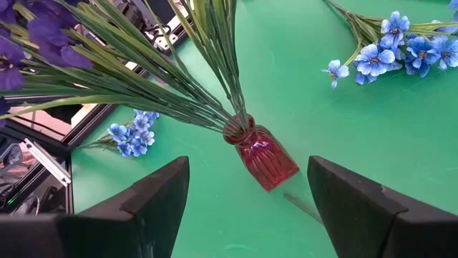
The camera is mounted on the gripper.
right shift needed to reach the red vase at 264,158? Answer yes or no. Yes
What's the approach-axis offset to the red vase at 264,158 from the fingertips? Give it in inches. Number only. 5.5
